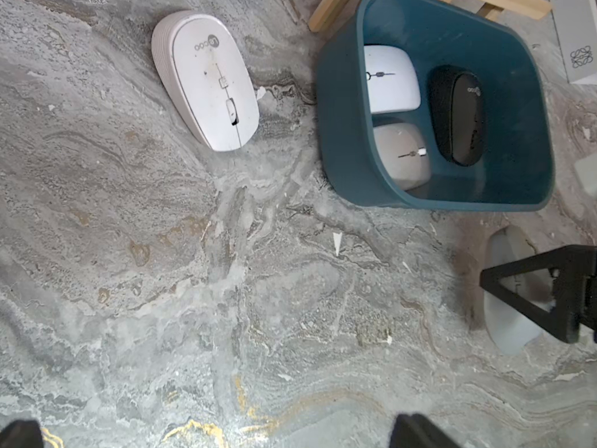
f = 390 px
Prompt: What depth does the camera see the spot at x=551, y=108 at?
Response: 575 mm

Prompt: Where in the image do you see a cream mouse, and how far from the camera (in millimetres)?
Response: x=404, y=154, 353 mm

Prompt: Need depth of the spot at x=40, y=53 from the camera.
Response: 208 mm

Prompt: Locate a white mouse and estimate the distance from the camera (millimetres).
Response: x=390, y=80, 351 mm

